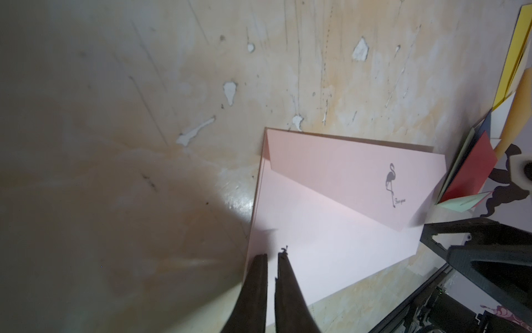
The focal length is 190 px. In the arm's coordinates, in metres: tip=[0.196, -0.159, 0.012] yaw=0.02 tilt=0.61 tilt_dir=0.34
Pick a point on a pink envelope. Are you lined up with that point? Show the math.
Pink envelope: pixel (331, 186)
Spot straight below the gripper: (262, 258)
Error right in the picture ≈ 0.049 m
Error up in the picture ≈ 0.027 m
Picture right, in the arm's axes = (cos(yaw), sin(yaw)) = (cos(0.02), sin(0.02)) = (1.000, 0.020)
Picture up, in the arm's axes = (-sin(yaw), cos(yaw)) = (-0.020, 1.000)
Move = error right × picture right + error up × picture up = 0.049 × (1.000, 0.020) + 0.027 × (-0.020, 1.000) = (0.048, 0.028) m
Target = tip + move = (0.196, -0.159) + (0.048, 0.028) = (0.244, -0.131) m
Length of the move = √(0.048² + 0.028²) = 0.056 m
Lined up (within 0.02 m)? 0.056 ≥ 0.02, so no
